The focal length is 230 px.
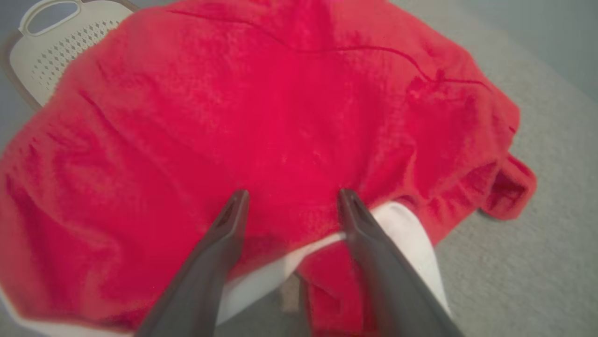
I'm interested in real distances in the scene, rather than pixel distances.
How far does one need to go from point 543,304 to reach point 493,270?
0.108 ft

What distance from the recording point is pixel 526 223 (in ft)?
0.40

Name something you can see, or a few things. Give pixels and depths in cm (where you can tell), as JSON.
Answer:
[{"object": "red cloth", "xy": [280, 117]}, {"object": "white perforated basket", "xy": [51, 41], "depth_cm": 43.0}]

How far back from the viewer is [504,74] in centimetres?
17.6

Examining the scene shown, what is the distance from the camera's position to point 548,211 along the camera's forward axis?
0.13 metres

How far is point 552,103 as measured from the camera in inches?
6.94

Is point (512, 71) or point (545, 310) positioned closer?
point (545, 310)

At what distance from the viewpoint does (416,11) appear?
0.19 meters

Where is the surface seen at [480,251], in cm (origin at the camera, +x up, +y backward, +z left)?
(-3.6, -11.2, -9.1)

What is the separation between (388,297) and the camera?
61 millimetres

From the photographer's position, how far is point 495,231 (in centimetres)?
11.7

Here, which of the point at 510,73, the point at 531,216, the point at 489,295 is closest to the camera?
the point at 489,295

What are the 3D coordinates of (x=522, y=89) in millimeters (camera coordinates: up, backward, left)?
(71, -173, -177)

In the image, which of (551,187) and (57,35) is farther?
(57,35)

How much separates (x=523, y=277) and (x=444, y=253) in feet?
0.15

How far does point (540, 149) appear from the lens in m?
0.15

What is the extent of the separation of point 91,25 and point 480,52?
0.69 m
